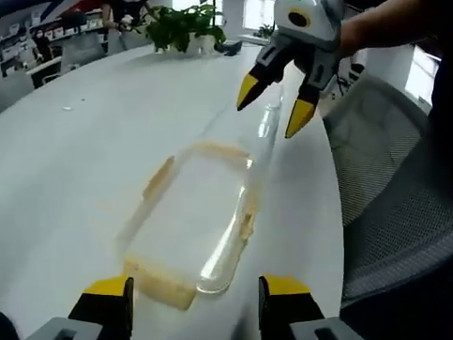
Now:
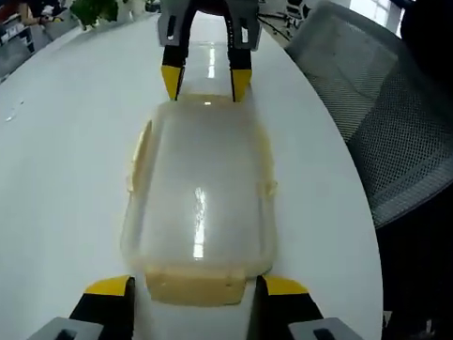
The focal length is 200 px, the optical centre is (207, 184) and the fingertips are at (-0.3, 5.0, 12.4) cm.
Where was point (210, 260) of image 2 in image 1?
[174, 267]
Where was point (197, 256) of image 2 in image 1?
[166, 261]
